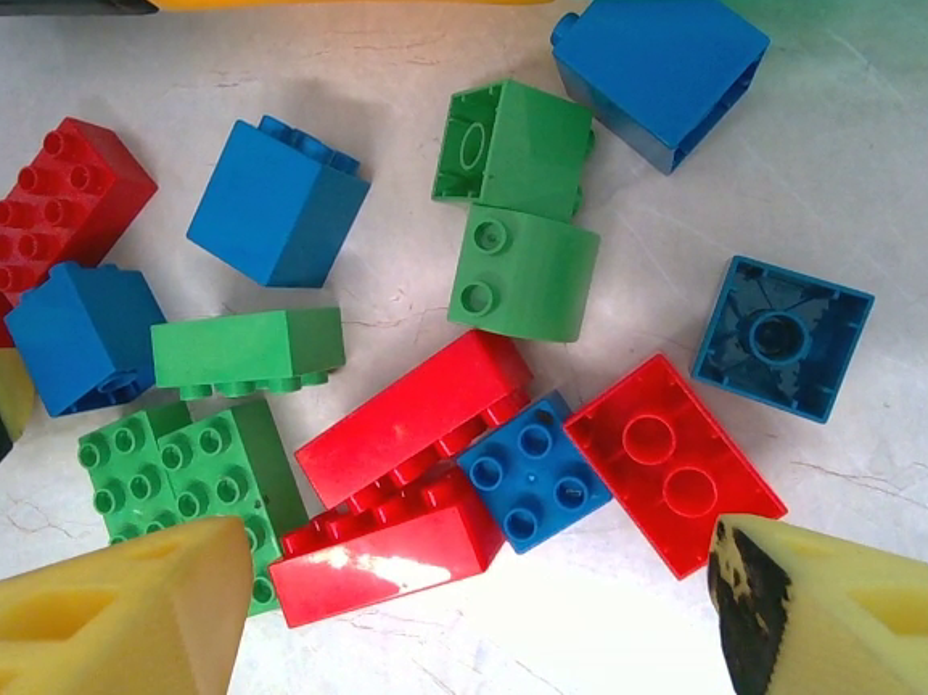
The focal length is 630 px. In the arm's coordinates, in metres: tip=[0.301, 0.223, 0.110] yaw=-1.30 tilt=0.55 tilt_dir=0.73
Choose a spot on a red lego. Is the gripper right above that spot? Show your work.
Red lego: at (663, 454)
Where the gripper would land: (554, 450)
Offset right in the picture ≈ 0.027 m
Offset up in the picture ≈ 0.000 m
Picture right, in the arm's axes = (cos(yaw), sin(yaw)) = (cos(-1.30), sin(-1.30)) = (0.267, -0.964)
Picture up, in the arm's axes = (-sin(yaw), cos(yaw)) = (0.964, 0.267)
Move = offset right · picture right + offset up · picture up = 0.027 · (0.267, -0.964) + 0.000 · (0.964, 0.267) = (0.007, -0.026) m
New position = tip + move = (0.301, 0.223) + (0.007, -0.026) = (0.308, 0.197) m
Length of the move = √(0.007² + (-0.026)²) = 0.027 m
Lined up (within 0.02 m)? 0.027 ≥ 0.02, so no
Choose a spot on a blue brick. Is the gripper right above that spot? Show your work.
Blue brick: at (785, 328)
Where the gripper would land: (554, 450)
Offset right in the picture ≈ 0.056 m
Offset up in the picture ≈ 0.031 m
Picture right, in the arm's axes = (cos(yaw), sin(yaw)) = (cos(-1.30), sin(-1.30)) = (0.267, -0.964)
Picture up, in the arm's axes = (-sin(yaw), cos(yaw)) = (0.964, 0.267)
Move = offset right · picture right + offset up · picture up = 0.056 · (0.267, -0.964) + 0.031 · (0.964, 0.267) = (0.045, -0.046) m
New position = tip + move = (0.301, 0.223) + (0.045, -0.046) = (0.346, 0.177) m
Length of the move = √(0.045² + (-0.046)²) = 0.064 m
Lined up (within 0.02 m)? 0.064 ≥ 0.02, so no
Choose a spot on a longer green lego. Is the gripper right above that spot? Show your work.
Longer green lego: at (280, 353)
Where the gripper would land: (554, 450)
Offset right in the picture ≈ -0.075 m
Offset up in the picture ≈ 0.026 m
Picture right, in the arm's axes = (cos(yaw), sin(yaw)) = (cos(-1.30), sin(-1.30)) = (0.267, -0.964)
Picture up, in the arm's axes = (-sin(yaw), cos(yaw)) = (0.964, 0.267)
Move = offset right · picture right + offset up · picture up = -0.075 · (0.267, -0.964) + 0.026 · (0.964, 0.267) = (0.005, 0.079) m
New position = tip + move = (0.301, 0.223) + (0.005, 0.079) = (0.306, 0.302) m
Length of the move = √(0.005² + 0.079²) = 0.079 m
Lined up (within 0.02 m)? 0.079 ≥ 0.02, so no
